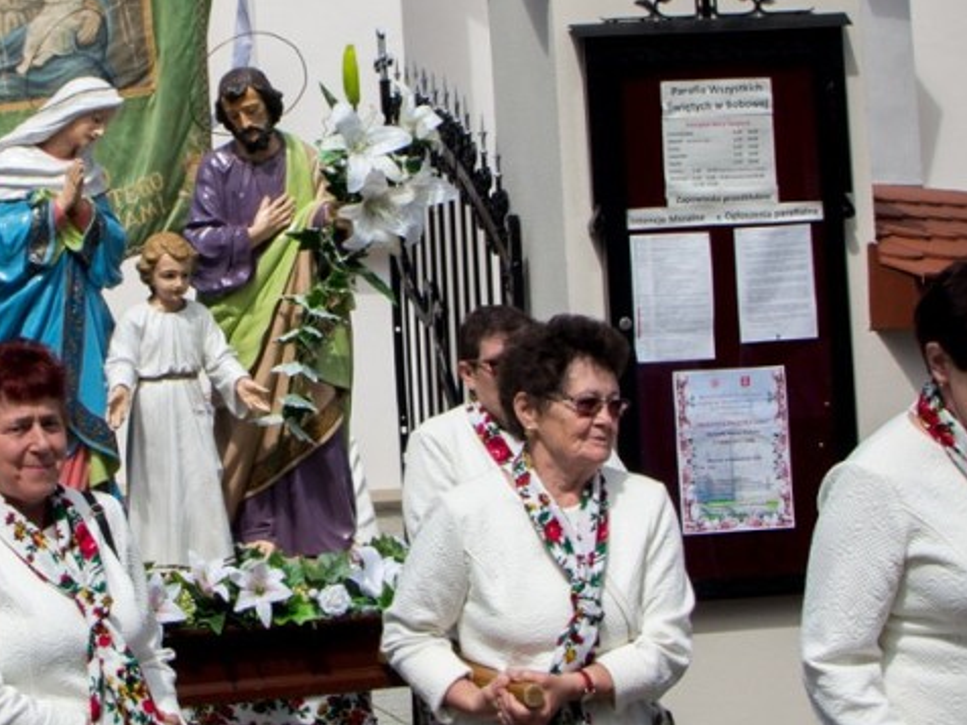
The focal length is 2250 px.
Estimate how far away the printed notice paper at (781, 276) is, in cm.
708.6
